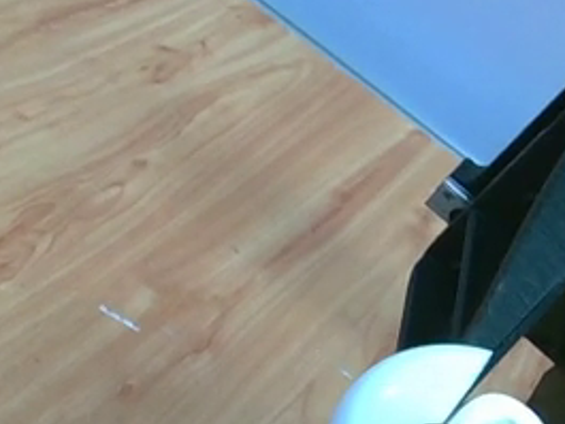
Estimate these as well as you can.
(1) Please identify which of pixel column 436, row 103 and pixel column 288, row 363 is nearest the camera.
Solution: Looks like pixel column 288, row 363.
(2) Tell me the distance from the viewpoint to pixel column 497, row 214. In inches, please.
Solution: Estimated at 8.5 inches.
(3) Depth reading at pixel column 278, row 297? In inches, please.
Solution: Looks like 21.0 inches.
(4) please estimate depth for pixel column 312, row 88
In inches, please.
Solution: Roughly 28.6 inches.
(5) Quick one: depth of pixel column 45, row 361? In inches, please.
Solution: Somewhere near 16.6 inches.
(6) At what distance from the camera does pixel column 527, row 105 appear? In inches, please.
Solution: About 31.7 inches from the camera.
